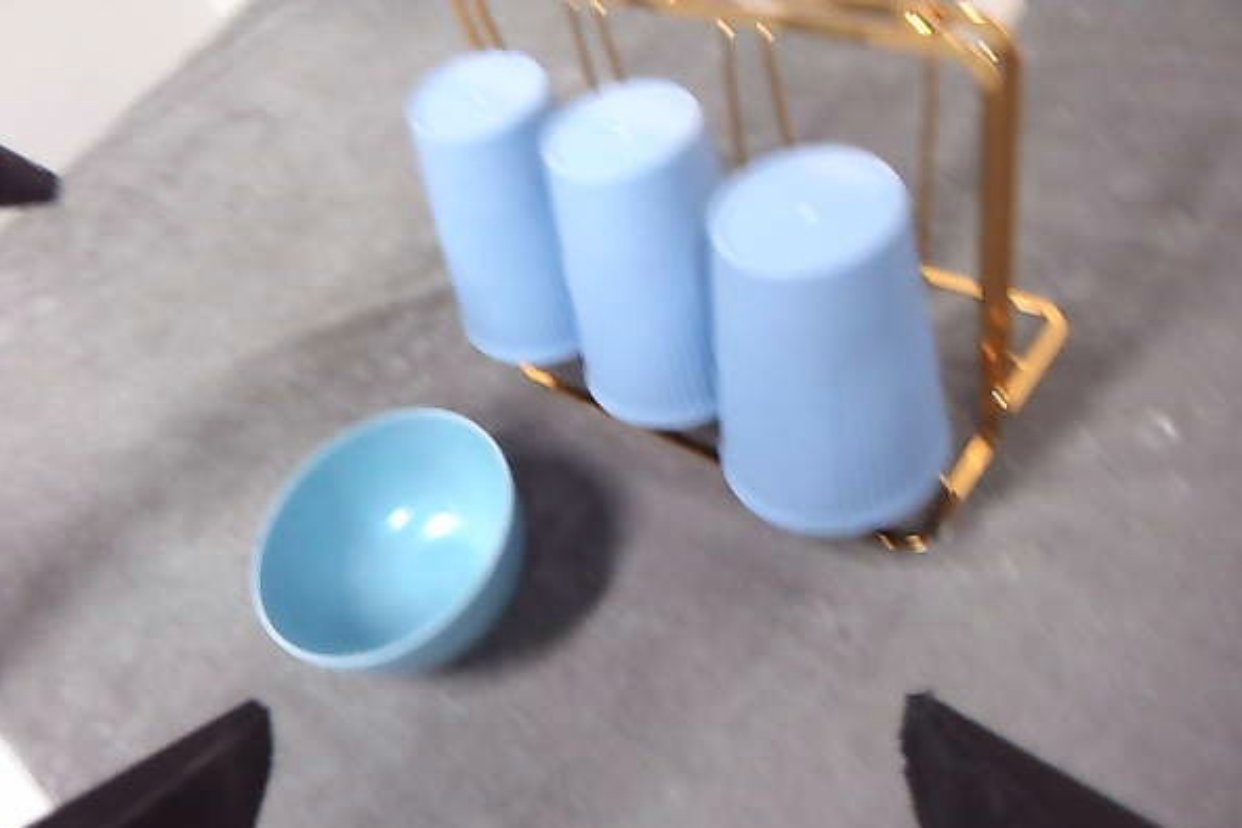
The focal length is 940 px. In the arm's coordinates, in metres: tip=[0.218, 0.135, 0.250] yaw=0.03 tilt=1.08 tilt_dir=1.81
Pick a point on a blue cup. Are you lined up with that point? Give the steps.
Blue cup: pixel (833, 410)
Going straight down, the gripper lands: below the image
Error right in the image ≈ 0.036 m
Error up in the image ≈ 0.151 m
Image right, in the arm's axes = (cos(yaw), sin(yaw)) = (cos(0.03), sin(0.03)) = (1.000, 0.030)
Image up, in the arm's axes = (-sin(yaw), cos(yaw)) = (-0.030, 1.000)
Move = error right × image right + error up × image up = 0.036 × (1.000, 0.030) + 0.151 × (-0.030, 1.000) = (0.031, 0.152) m
Goal = tip + move = (0.218, 0.135) + (0.031, 0.152) = (0.249, 0.287) m
Distance to move = √(0.031² + 0.152²) = 0.155 m
Lined up (within 0.02 m)? 0.155 ≥ 0.02, so no
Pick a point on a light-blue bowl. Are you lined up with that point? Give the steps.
Light-blue bowl: pixel (389, 547)
Going straight down, the gripper lands: below the image
Error right in the image ≈ -0.172 m
Error up in the image ≈ 0.202 m
Image right, in the arm's axes = (cos(yaw), sin(yaw)) = (cos(0.03), sin(0.03)) = (1.000, 0.030)
Image up, in the arm's axes = (-sin(yaw), cos(yaw)) = (-0.030, 1.000)
Move = error right × image right + error up × image up = -0.172 × (1.000, 0.030) + 0.202 × (-0.030, 1.000) = (-0.178, 0.197) m
Goal = tip + move = (0.218, 0.135) + (-0.178, 0.197) = (0.040, 0.332) m
Distance to move = √((-0.178)² + 0.197²) = 0.266 m
Lined up (within 0.02 m)? 0.266 ≥ 0.02, so no
